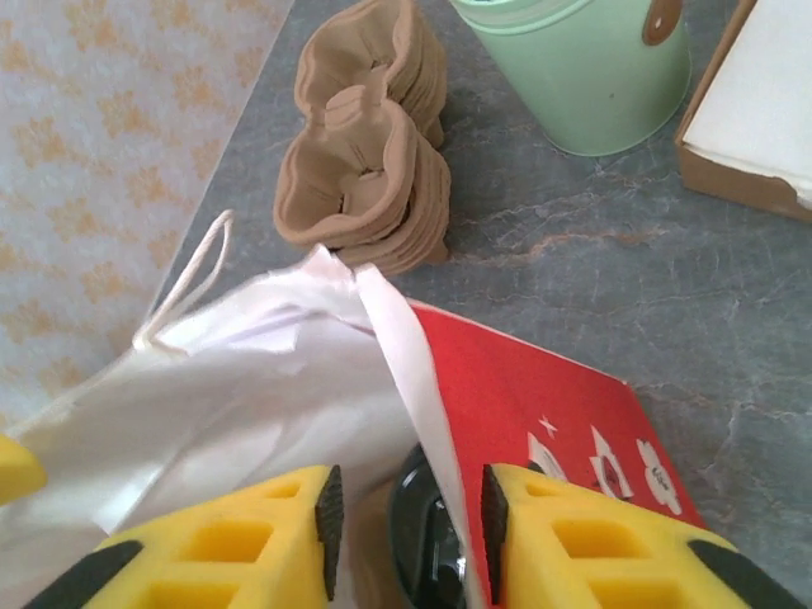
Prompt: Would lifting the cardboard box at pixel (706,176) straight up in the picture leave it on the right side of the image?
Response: yes

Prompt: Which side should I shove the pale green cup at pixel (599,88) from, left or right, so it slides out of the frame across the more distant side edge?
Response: right

